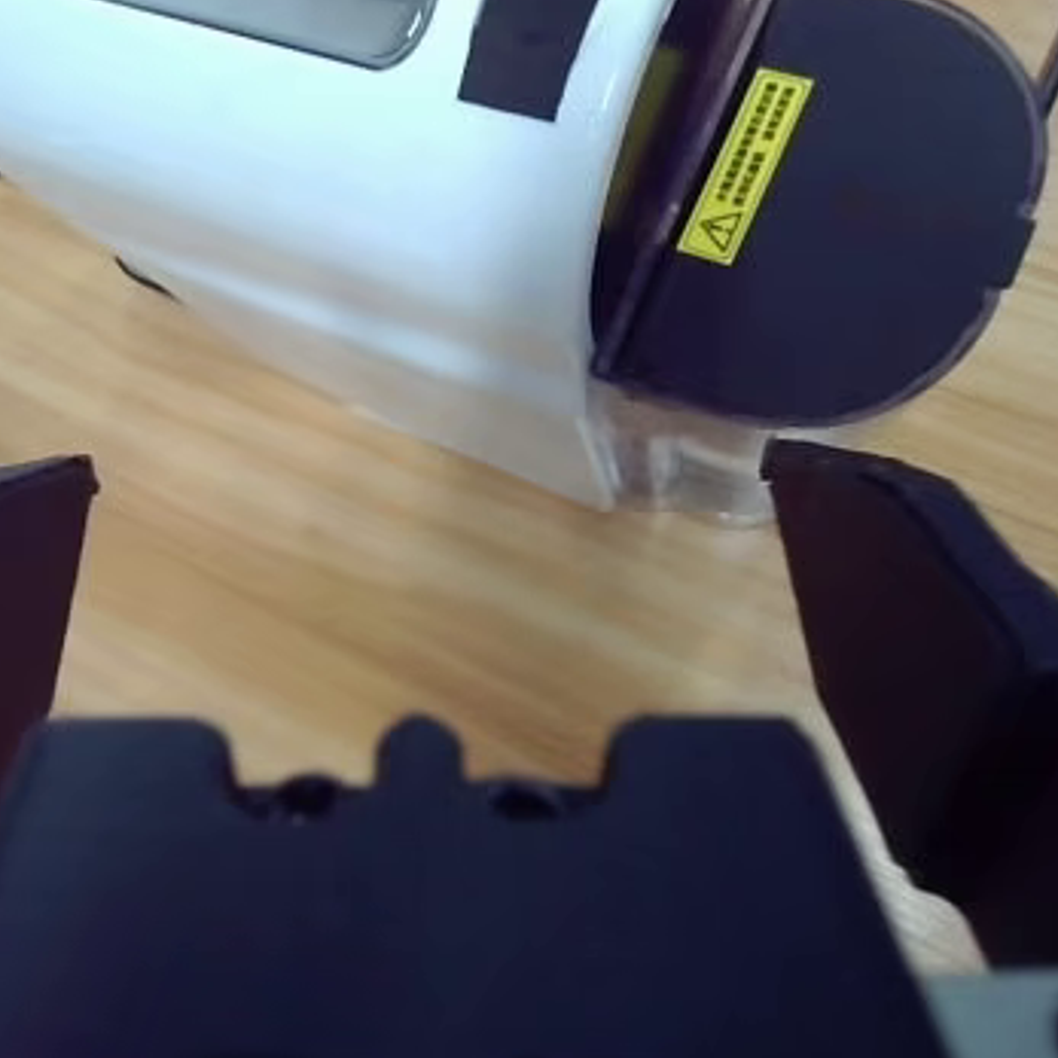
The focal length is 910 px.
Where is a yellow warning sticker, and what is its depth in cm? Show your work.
Position in the image: (748, 166)
Opposite edges: (703, 258), (787, 75)
Apparent size = √((787 − 703)² + (258 − 75)²) = 201 px
True size ≈ 4.5 cm
Distance = focal length × true size / apparent size = 910 × 4.5 / 201 = 20.4 cm
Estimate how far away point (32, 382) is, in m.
0.44
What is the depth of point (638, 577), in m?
0.35
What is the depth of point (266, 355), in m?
0.38
